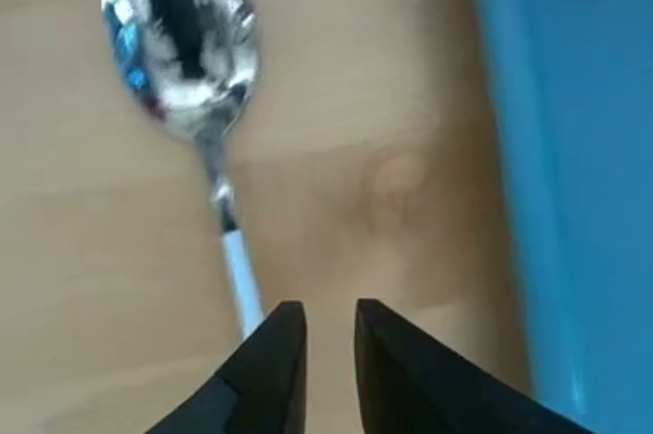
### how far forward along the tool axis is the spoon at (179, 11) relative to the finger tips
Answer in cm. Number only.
5.9

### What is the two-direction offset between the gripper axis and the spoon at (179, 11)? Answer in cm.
left by 3.2, up by 5.5

